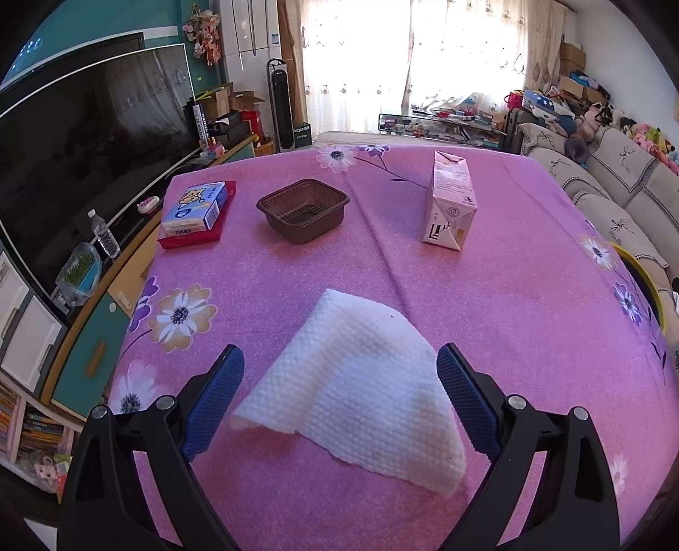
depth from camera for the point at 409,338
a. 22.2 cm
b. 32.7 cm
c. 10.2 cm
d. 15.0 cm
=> d.
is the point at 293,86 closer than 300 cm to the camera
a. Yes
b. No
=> a.
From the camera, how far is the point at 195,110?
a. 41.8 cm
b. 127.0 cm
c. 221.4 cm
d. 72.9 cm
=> b.
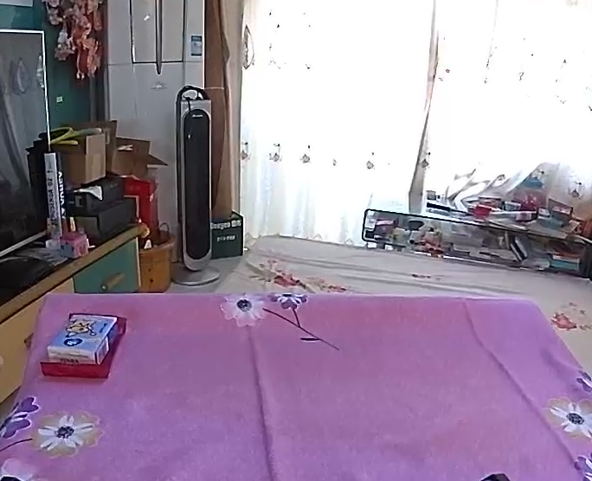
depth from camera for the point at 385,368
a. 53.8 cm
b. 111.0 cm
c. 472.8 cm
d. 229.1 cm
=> a.
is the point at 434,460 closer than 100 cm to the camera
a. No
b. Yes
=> b.
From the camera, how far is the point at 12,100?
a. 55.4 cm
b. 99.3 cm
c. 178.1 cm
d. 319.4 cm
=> c.
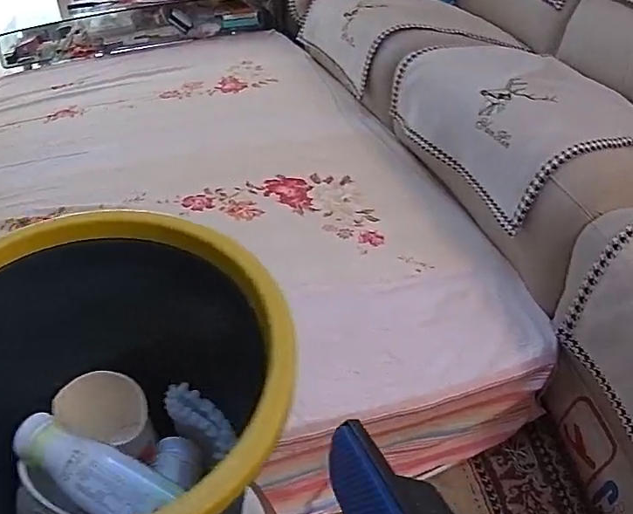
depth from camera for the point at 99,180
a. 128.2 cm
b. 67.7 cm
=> a.
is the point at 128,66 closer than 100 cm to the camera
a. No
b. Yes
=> a.
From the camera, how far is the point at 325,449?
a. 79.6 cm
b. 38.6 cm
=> a.
